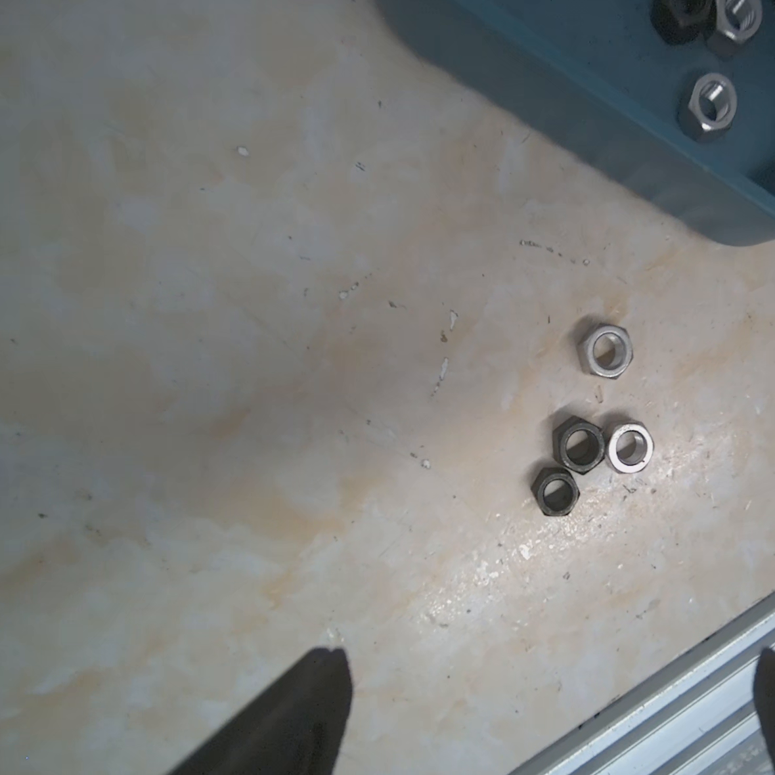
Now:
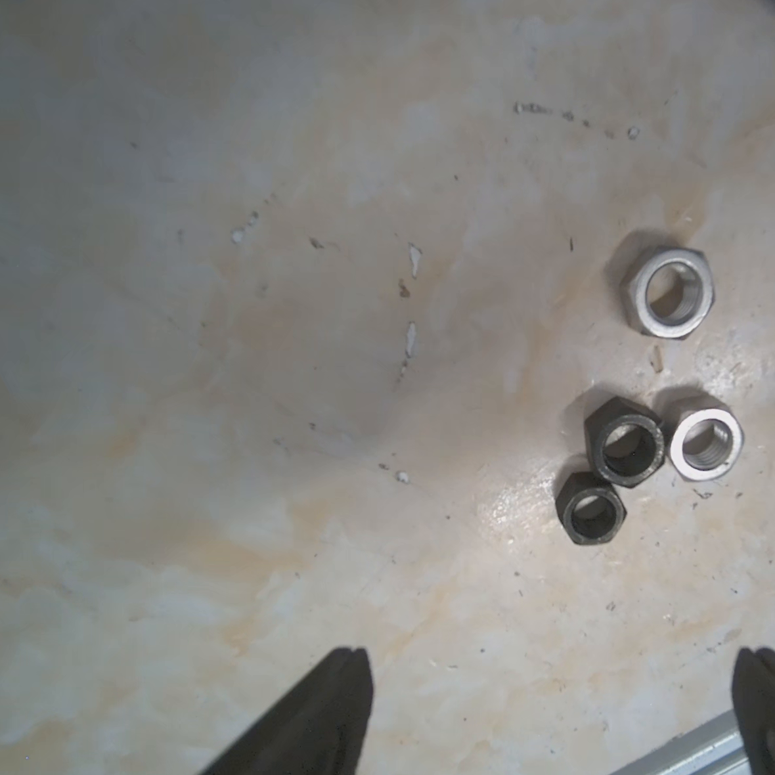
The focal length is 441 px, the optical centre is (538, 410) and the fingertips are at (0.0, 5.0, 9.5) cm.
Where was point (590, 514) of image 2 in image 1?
[554, 498]
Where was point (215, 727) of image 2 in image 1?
[236, 679]
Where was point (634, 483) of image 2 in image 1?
[585, 470]
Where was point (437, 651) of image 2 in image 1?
[433, 611]
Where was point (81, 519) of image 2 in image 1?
[178, 482]
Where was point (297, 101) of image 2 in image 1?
[394, 225]
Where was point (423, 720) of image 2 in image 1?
[414, 676]
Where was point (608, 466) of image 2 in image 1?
[568, 458]
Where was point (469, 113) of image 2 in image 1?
[493, 241]
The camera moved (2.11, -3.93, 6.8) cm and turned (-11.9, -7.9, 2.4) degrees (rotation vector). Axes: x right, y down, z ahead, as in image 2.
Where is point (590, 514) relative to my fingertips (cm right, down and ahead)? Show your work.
Same point in image 1: (554, 498)
Lens distortion: small
Without the rotation = (554, 498) rotated by (11.9, 7.9, -2.4) degrees = (617, 404)
Parallax in y = 404 − 514 = -110 px
Pixels from centre = 404 − 410 = -6 px
Depth = (focal length × move down − pixels from centre × move ahead) / parallax = (441 × (-3.93) − (-6) × 6.8) / (-110) = (-1733.13 − (-40.8)) / (-110) = -1692.33 / (-110) = 15.4 cm
Right of the camera ≈ 1.8 cm
Down from the camera ≈ 3.4 cm
From the fingertips = (right, down, depth) − fingertips = (1.8, 3.4, 15.4) − (0.0, 5.0, 9.5) = (1.8, -1.6, 5.9) cm
Between the fingers? no
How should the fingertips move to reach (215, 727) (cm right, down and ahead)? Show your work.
Same point in image 1: (236, 679)
Lens distortion: small
Without the rotation = (236, 679) rotated by (11.9, 7.9, -2.4) degrees = (348, 561)
Parallax in y = 561 − 727 = -166 px
Pixels from centre = 561 − 410 = 151 px
Depth = (focal length × move down − pixels from centre × move ahead) / parallax = (441 × (-3.93) − 151 × 6.8) / (-166) = (-1733.13 − 1026.8) / (-166) = -2759.93 / (-166) = 16.6 cm
Right of the camera ≈ -12.3 cm
Down from the camera ≈ 11.1 cm
From the fingertips = (right, down, depth) − fingertips = (-12.3, 11.1, 16.6) − (0.0, 5.0, 9.5) = (-12.3, 6.1, 7.1) cm
Between the fingers? no
